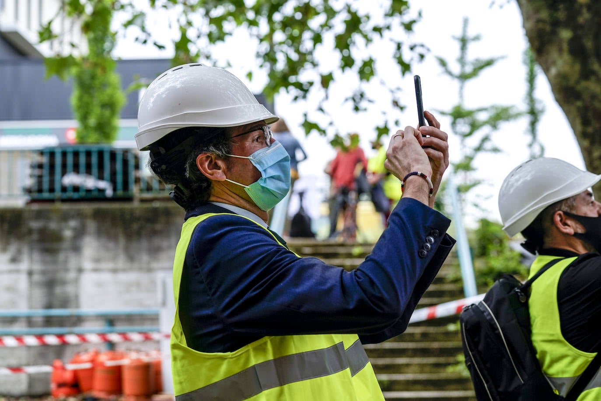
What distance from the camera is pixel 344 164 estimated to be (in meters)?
10.2

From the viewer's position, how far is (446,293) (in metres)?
8.32

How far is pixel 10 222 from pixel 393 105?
21.3 feet

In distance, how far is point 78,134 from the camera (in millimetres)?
14211

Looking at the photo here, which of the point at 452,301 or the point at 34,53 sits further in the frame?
the point at 34,53

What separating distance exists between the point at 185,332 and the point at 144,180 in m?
8.75

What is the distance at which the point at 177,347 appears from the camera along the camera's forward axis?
1.69 metres

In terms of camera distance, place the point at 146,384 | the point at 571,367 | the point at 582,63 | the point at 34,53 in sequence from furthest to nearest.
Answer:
the point at 34,53 → the point at 146,384 → the point at 582,63 → the point at 571,367

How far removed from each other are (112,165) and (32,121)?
1647cm

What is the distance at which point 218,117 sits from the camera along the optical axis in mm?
1756

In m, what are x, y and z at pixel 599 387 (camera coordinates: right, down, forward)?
(1.06, 0.66, 2.22)

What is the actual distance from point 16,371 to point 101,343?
47.4 inches

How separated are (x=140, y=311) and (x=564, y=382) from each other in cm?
748

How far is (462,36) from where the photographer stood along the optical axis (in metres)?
17.7

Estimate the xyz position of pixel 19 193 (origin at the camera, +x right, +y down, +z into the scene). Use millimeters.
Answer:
(-4604, -118, 10289)

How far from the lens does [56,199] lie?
965 cm

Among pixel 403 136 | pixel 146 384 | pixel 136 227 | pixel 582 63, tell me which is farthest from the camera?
pixel 136 227

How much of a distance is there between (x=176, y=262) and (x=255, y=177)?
342 mm

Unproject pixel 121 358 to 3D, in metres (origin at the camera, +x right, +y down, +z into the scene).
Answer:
(-2.35, 2.07, 8.24)

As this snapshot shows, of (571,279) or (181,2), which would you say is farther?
(181,2)

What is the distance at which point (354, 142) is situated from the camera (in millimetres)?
5676

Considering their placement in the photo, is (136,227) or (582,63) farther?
(136,227)

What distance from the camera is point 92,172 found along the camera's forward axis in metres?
9.82
